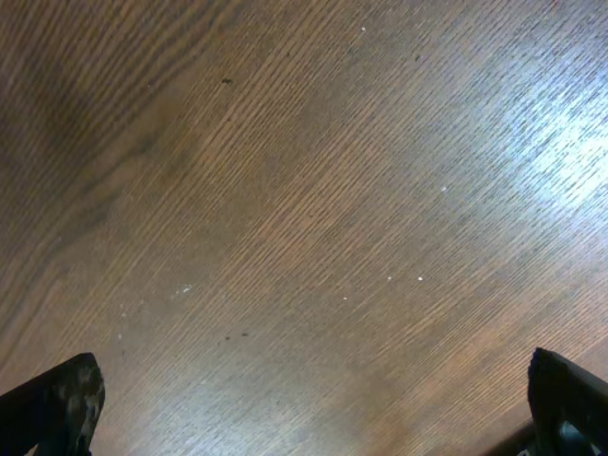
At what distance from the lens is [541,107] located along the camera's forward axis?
201mm

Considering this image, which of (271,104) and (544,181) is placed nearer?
(271,104)

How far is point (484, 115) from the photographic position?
0.662 feet

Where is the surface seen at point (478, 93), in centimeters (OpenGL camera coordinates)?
(8.4, 6.5, -19.7)

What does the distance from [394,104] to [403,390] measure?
187mm

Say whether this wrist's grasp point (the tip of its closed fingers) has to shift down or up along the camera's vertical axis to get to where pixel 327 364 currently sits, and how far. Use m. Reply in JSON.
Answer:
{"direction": "down", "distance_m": 0.053}

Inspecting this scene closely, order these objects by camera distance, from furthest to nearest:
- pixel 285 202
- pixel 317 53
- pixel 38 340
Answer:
pixel 38 340 → pixel 285 202 → pixel 317 53

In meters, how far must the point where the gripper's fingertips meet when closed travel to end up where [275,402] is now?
0.199

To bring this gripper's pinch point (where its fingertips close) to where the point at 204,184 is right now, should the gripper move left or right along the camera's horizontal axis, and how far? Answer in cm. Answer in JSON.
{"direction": "left", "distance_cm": 5.0}

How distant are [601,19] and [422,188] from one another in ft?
0.355

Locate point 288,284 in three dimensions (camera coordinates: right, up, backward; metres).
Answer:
(-0.009, -0.033, -0.238)

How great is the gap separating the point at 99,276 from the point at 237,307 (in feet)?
0.263

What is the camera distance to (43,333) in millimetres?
247

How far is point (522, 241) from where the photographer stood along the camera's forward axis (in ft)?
0.759

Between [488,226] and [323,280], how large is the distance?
0.096 meters

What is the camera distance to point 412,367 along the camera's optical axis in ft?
0.875

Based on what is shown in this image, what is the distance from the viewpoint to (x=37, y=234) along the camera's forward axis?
0.723 feet

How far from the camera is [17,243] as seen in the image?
0.222 meters

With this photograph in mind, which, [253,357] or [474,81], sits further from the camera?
[253,357]

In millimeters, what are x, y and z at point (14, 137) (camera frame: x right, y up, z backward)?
(-142, 44, -199)

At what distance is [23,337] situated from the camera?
9.77 inches

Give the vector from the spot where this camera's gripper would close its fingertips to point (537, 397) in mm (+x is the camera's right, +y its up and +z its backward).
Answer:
(53, -3, 3)

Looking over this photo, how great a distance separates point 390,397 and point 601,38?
234 mm

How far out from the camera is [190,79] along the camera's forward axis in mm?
190

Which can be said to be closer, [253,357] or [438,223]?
[438,223]

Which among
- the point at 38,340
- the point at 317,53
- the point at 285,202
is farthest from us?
the point at 38,340

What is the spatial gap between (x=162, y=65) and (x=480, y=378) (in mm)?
266
